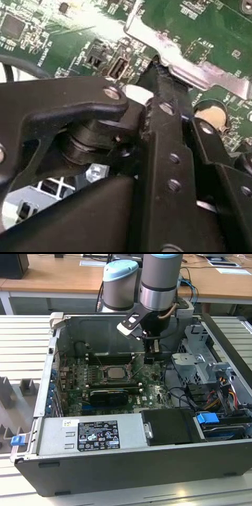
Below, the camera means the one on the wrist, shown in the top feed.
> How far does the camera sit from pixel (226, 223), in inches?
Along the camera's viewing axis, pixel (226, 223) is 3.4in out.
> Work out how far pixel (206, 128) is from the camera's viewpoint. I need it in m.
In this image, the depth of pixel (206, 128) is roughly 0.132m.
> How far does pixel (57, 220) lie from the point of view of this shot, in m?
The camera sees pixel (57, 220) at a depth of 0.069m.
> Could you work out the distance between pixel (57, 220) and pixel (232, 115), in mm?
The distance separating pixel (57, 220) and pixel (232, 115) is roughly 173mm.
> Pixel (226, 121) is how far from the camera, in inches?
Looking through the camera, pixel (226, 121) is about 8.6in away.
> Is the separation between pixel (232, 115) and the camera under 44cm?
yes
